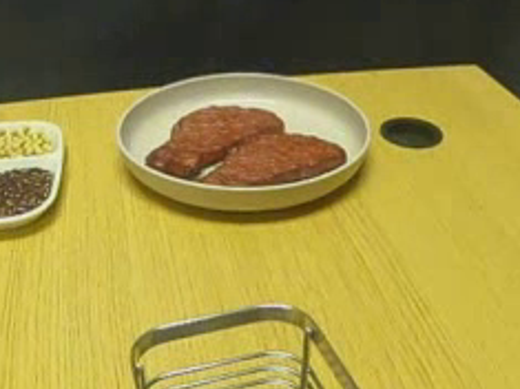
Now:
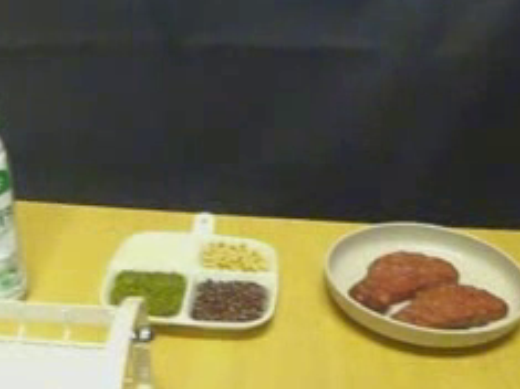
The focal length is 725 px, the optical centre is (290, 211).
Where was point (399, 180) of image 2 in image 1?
[216, 37]
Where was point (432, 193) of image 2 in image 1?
[257, 47]
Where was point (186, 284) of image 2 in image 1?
out of view
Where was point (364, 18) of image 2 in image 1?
out of view
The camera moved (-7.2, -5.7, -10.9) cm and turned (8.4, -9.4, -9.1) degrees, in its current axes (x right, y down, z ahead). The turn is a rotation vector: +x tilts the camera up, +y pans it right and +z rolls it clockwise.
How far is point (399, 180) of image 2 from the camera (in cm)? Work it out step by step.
Match in image 1: (216, 37)
Lens distortion: too large to triangulate
Depth by eye ≈ 101.0 cm
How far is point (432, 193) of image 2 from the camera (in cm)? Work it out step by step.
Match in image 1: (257, 47)
Lens distortion: too large to triangulate
Depth by eye ≈ 102.4 cm
